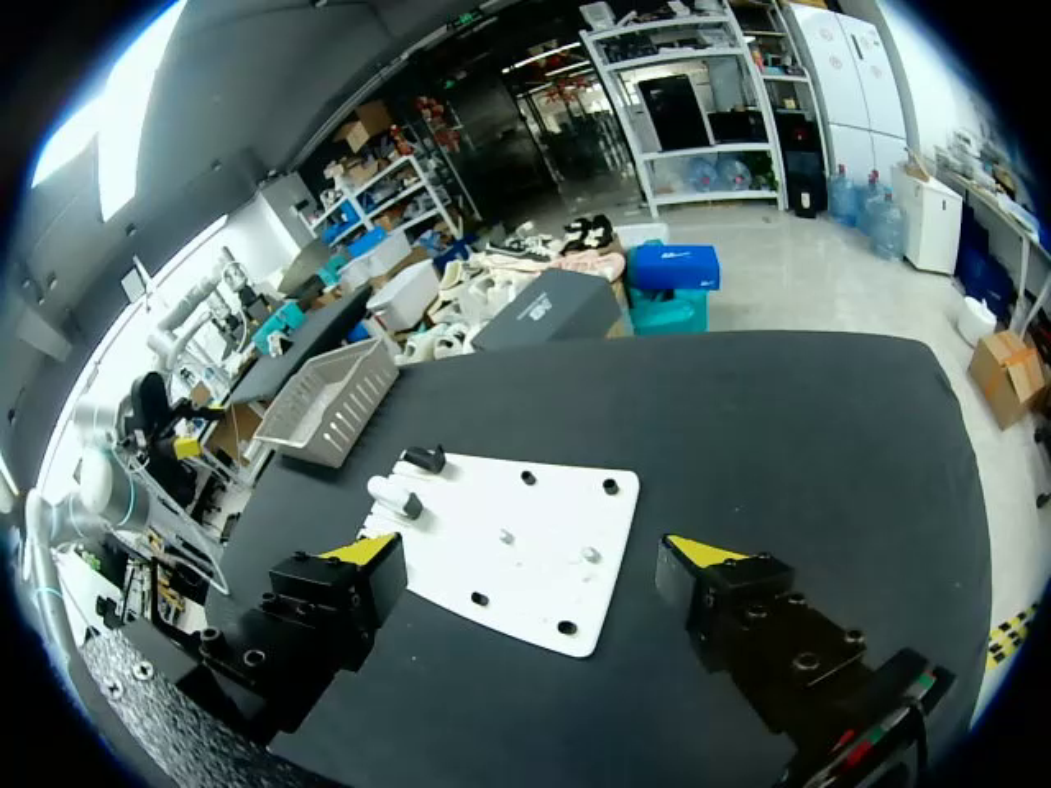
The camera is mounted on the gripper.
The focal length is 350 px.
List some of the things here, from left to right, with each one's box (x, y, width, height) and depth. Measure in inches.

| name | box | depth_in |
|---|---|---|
| gray plastic basket | [255, 340, 142, 128] | 28.6 |
| cardboard box | [345, 159, 38, 28] | 108.9 |
| white plastic board | [361, 453, 278, 205] | 10.8 |
| dark gray shoebox | [473, 269, 148, 82] | 30.7 |
| blue box | [629, 243, 92, 48] | 44.5 |
| teal plastic bin | [631, 289, 77, 46] | 43.1 |

